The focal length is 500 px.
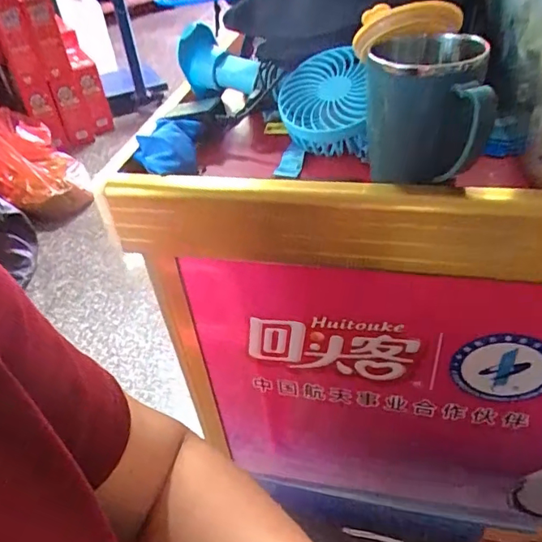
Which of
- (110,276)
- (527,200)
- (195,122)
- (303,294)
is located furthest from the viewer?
(110,276)

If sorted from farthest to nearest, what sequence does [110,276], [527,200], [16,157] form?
[16,157] > [110,276] > [527,200]

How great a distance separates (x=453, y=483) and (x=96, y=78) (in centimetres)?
171.3

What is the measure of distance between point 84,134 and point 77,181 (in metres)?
0.328

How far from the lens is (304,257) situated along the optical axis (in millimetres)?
386

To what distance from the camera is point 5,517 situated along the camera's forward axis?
0.202 meters

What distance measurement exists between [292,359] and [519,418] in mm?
225

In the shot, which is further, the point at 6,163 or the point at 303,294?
the point at 6,163

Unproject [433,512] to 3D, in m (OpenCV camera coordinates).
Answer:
(0.206, 0.306, 0.628)

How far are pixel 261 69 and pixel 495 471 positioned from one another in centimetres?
48.4

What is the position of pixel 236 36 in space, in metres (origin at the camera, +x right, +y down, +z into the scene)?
(-0.035, -0.237, 0.501)

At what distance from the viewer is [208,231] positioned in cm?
39.3

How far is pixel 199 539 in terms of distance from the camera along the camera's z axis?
0.955 ft

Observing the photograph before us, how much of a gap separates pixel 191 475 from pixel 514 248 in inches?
10.32

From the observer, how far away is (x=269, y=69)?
451 millimetres

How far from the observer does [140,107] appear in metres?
1.873

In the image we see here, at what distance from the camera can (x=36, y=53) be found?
5.244 feet

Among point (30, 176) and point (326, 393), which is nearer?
point (326, 393)

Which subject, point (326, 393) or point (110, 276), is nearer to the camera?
point (326, 393)

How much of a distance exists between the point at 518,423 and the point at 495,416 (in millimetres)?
23

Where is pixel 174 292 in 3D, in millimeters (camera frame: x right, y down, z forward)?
(-90, 20, 463)

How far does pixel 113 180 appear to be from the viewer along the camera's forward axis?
1.306 ft

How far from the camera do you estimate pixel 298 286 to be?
620mm
